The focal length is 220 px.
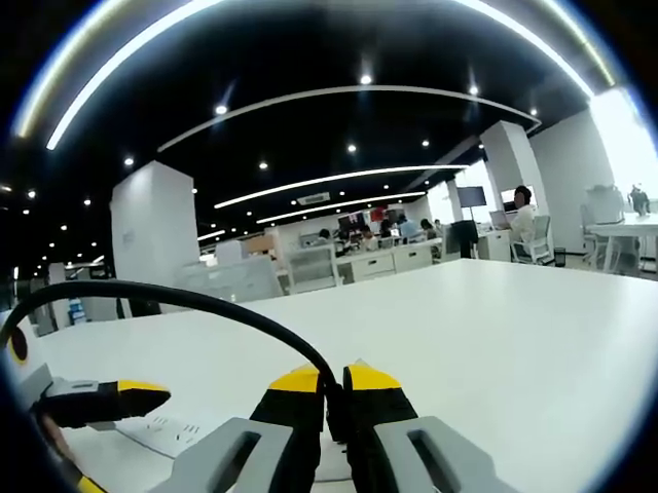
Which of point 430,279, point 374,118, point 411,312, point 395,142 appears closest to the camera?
point 411,312

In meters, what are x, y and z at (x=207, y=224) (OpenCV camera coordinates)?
(-3.027, -0.882, 4.617)

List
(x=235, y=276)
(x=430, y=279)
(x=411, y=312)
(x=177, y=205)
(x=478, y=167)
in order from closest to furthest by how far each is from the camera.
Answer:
(x=411, y=312) → (x=430, y=279) → (x=235, y=276) → (x=177, y=205) → (x=478, y=167)

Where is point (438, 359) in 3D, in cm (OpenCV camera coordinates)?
(10.3, 9.6, 17.6)

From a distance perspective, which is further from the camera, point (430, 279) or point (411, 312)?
point (430, 279)

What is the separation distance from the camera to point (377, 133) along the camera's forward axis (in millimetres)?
3396

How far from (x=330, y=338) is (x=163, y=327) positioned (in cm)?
54.5

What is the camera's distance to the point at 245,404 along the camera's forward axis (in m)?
0.157

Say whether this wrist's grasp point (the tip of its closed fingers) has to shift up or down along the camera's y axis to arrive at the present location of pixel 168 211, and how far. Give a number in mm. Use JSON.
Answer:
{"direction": "up", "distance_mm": 709}

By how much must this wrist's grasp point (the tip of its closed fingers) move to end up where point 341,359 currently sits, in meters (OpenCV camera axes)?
(0.000, 0.056, 0.098)

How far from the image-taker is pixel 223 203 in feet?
14.394

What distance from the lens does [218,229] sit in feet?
15.499

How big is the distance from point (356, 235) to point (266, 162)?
7.646ft

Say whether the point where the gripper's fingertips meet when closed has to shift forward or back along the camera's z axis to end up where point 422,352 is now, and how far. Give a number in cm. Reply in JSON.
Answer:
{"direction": "forward", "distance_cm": 7.1}

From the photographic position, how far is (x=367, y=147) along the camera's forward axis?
3902mm

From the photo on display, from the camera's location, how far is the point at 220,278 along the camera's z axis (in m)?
0.860

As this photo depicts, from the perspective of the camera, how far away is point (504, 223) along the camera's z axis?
7.867ft

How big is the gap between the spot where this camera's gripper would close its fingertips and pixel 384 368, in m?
0.090

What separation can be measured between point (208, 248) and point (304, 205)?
2.612 meters

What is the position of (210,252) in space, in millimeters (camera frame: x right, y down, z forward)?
(-3002, -211, 4779)

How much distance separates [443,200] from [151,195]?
6.016 meters

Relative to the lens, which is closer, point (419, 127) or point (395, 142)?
point (419, 127)

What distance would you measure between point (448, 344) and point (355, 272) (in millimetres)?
1806

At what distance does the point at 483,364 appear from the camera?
0.142m

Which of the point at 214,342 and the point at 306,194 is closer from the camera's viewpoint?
the point at 214,342

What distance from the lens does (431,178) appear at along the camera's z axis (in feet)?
15.720

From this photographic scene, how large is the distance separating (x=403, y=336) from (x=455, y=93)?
10.737 ft
